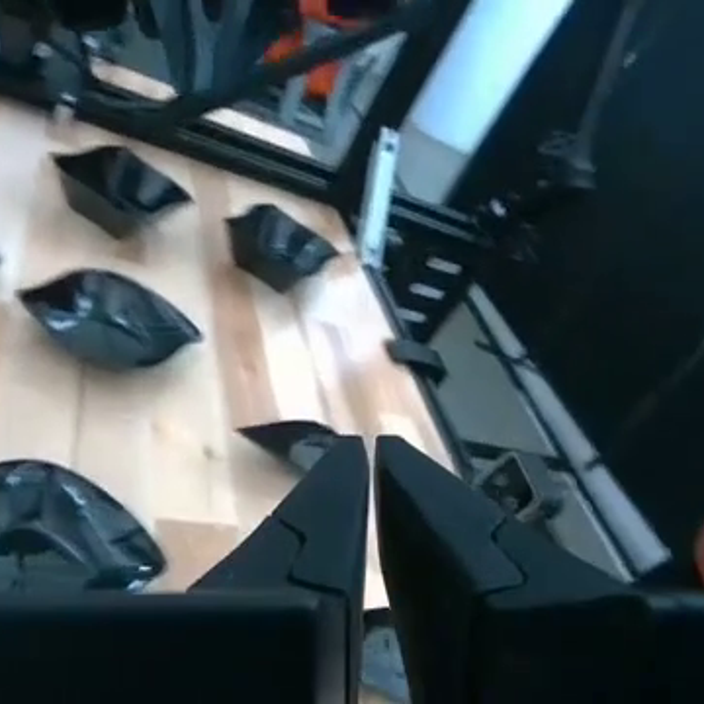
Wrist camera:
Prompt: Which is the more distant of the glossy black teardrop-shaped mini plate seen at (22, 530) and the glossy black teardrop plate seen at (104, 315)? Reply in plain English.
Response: The glossy black teardrop plate, by depth.

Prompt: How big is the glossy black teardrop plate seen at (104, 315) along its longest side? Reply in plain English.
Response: Around 0.091 meters long.

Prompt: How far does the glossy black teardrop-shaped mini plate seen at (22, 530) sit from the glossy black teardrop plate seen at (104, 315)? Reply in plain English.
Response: ~0.155 meters

